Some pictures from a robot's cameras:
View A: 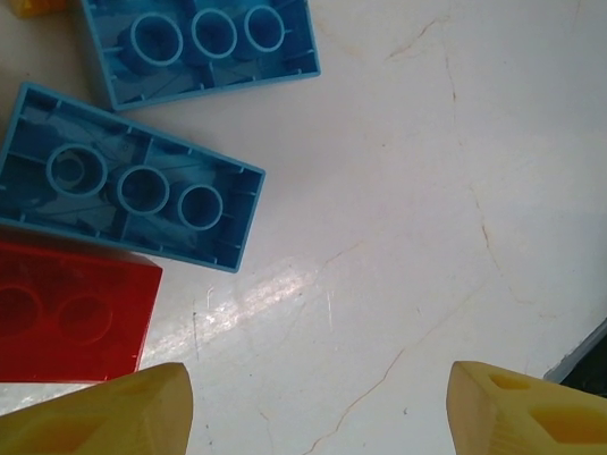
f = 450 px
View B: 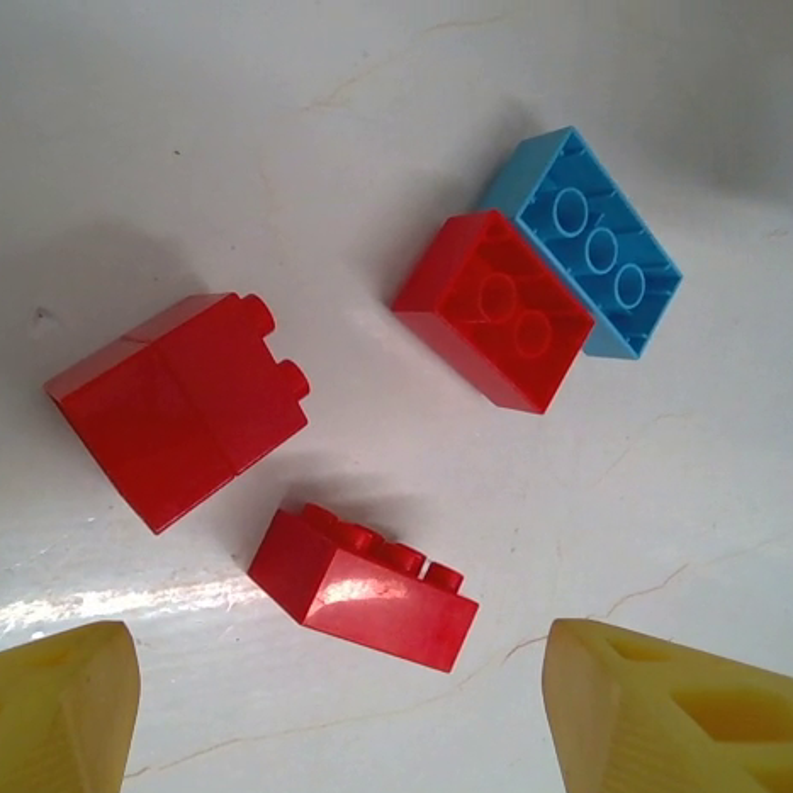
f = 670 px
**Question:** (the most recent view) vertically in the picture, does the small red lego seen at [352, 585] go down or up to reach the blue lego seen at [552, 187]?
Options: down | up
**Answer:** up

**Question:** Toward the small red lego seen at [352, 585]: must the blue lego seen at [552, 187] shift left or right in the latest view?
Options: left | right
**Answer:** left

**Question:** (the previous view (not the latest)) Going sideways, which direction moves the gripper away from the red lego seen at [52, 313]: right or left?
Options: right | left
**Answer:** right

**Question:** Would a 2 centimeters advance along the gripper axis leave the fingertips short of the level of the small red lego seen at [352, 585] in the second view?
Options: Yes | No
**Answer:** Yes

